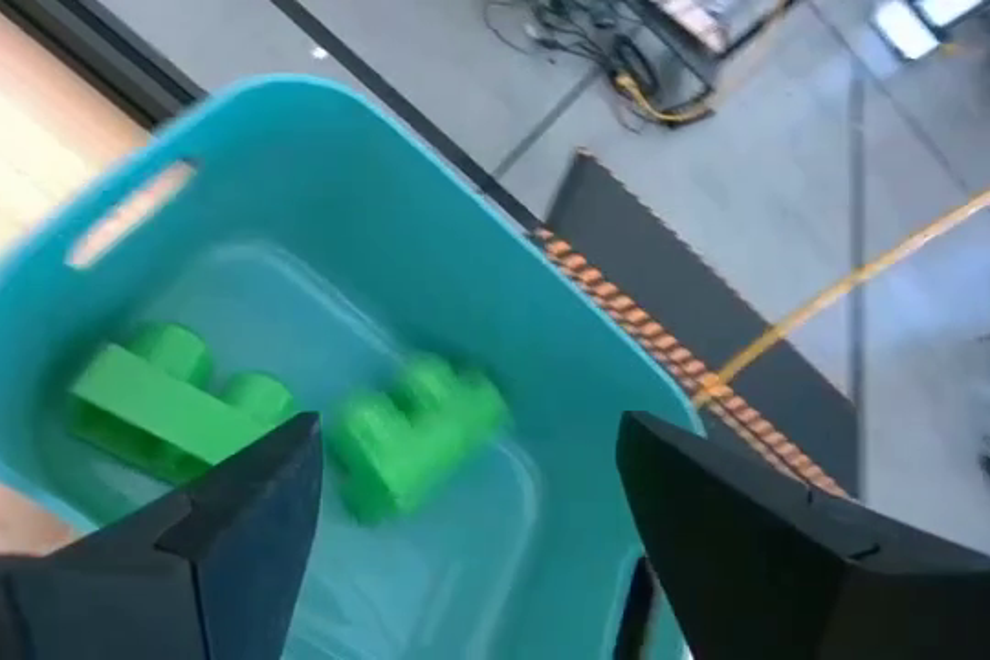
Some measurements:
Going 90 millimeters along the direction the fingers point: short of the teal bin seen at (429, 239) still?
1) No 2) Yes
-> 2
